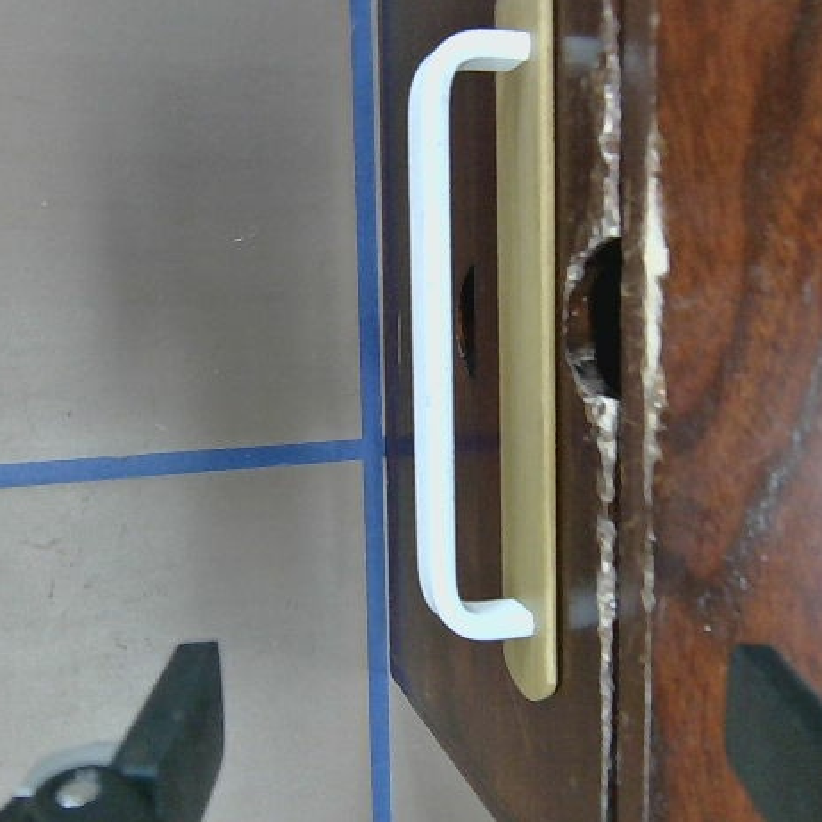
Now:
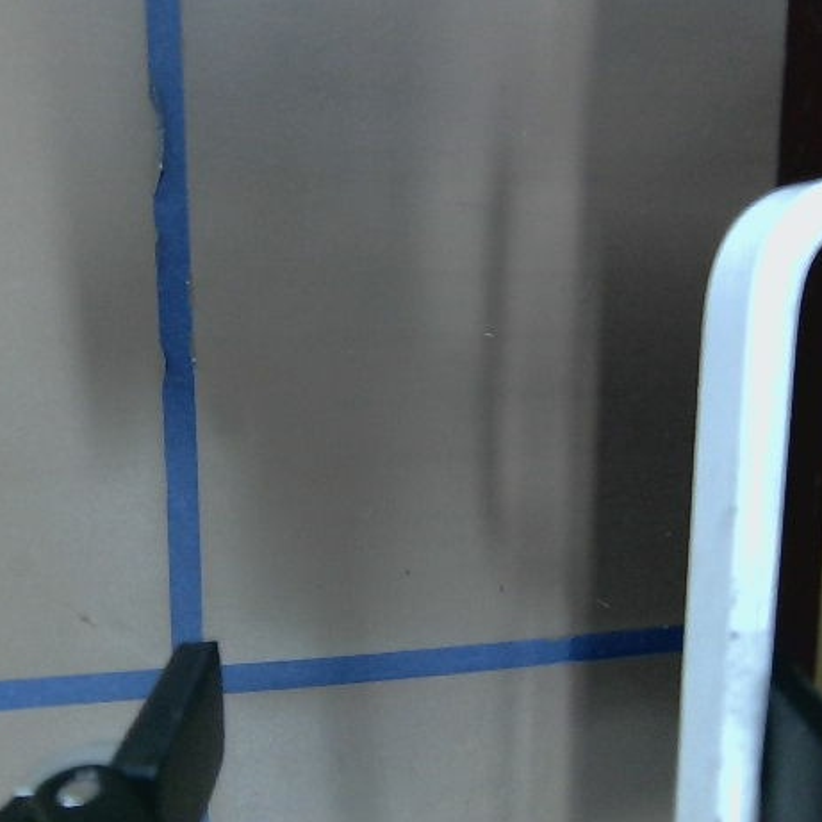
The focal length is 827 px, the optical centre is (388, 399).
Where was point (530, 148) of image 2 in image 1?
[75, 52]
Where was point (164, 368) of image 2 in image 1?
out of view
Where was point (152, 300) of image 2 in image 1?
out of view
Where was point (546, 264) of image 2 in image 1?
[95, 147]
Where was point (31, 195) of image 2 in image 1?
out of view
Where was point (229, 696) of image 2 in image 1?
out of view
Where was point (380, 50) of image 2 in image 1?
out of view
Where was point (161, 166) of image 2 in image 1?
out of view
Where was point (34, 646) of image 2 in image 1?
out of view
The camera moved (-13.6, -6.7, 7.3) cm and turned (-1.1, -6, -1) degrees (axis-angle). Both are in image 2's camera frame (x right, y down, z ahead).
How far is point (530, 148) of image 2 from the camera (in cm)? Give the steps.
In image 1: (75, 52)
Lens distortion: small
Corrected for the turn = (75, 52) rotated by (1.1, 6, 1) degrees = (174, 40)
Disparity in x = 174 - 530 = -356 px
Pixels from centre = 174 - 388 = -214 px
Depth = (focal length · move right - pixels from centre · move ahead) / disparity = (827 · (-13.6) - (-214) · 7.3) / (-356) = (-11247.2 - (-1562.2)) / (-356) = -9685 / (-356) = 27.2 cm
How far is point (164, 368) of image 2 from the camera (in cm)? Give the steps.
In image 1: out of view, so can't triangulate
Depth ≈ 25.5 cm
